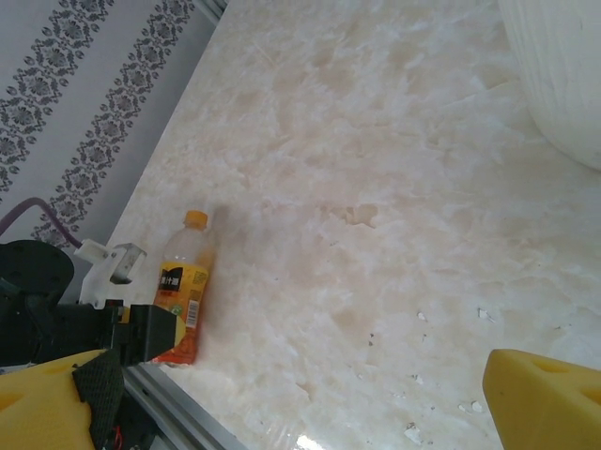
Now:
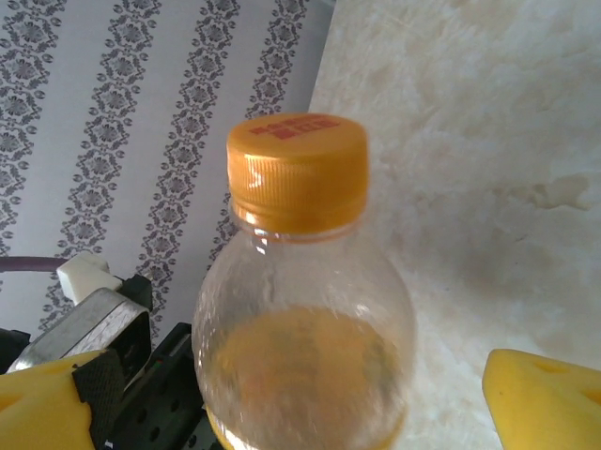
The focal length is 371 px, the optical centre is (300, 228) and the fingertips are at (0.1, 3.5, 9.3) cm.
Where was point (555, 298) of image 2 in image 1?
[348, 286]
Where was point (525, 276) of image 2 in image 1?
[332, 270]
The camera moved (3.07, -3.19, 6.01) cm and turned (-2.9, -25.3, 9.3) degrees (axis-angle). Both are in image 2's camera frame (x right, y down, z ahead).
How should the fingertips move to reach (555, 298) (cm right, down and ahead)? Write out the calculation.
Same point in image 1: (348, 286)
Lens distortion: small
With the camera's turn undone = (348, 286) rotated by (2.9, 25.3, -9.3) degrees = (546, 250)
Shift in y = 250 - 298 = -48 px
Pixels from centre = 250 - 228 = 22 px
Depth = (focal length * move down - pixels from centre * move ahead) / shift = (371 * (-3.19) - 22 * 6.01) / (-48) = (-1183.49 - 132.22) / (-48) = -1315.71 / (-48) = 27.4 cm
Right of the camera ≈ 19.1 cm
Down from the camera ≈ 5.2 cm
Offset = (right, down, depth) - fingertips = (19.1, 5.2, 27.4) - (0.1, 3.5, 9.3) = (19.0, 1.7, 18.1) cm
Is that point where the fingertips would close? no
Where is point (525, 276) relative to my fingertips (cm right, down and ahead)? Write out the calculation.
Same point in image 1: (332, 270)
Lens distortion: small
With the camera's turn undone = (332, 270) rotated by (2.9, 25.3, -9.3) degrees = (521, 234)
Shift in y = 234 - 276 = -42 px
Pixels from centre = 234 - 228 = 6 px
Depth = (focal length * move down - pixels from centre * move ahead) / shift = (371 * (-3.19) - 6 * 6.01) / (-42) = (-1183.49 - 36.06) / (-42) = -1219.55 / (-42) = 29.0 cm
Right of the camera ≈ 17.8 cm
Down from the camera ≈ 3.7 cm
Offset = (right, down, depth) - fingertips = (17.8, 3.7, 29.0) - (0.1, 3.5, 9.3) = (17.7, 0.2, 19.7) cm
Is that point where the fingertips would close? no
